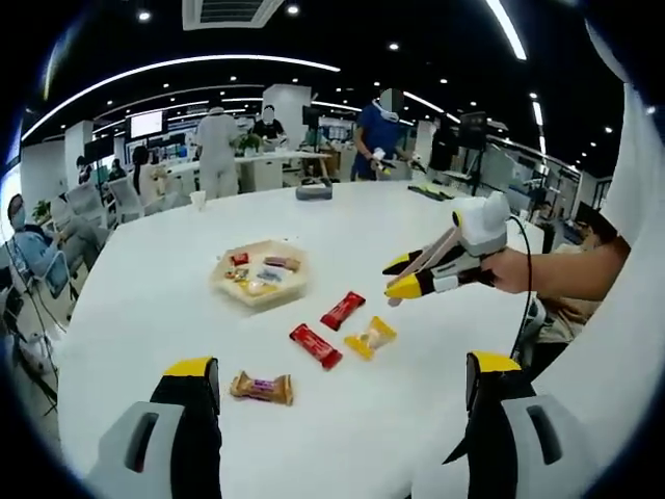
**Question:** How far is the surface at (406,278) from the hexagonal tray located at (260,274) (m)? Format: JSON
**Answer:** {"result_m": 0.29}

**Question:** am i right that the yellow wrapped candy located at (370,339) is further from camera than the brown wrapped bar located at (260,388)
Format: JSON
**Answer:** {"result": true}

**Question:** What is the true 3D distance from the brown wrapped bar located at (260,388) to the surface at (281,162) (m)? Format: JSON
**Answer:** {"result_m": 2.89}

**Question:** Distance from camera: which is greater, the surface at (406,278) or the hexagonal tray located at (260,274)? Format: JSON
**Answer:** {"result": "hexagonal tray located at (260,274)"}

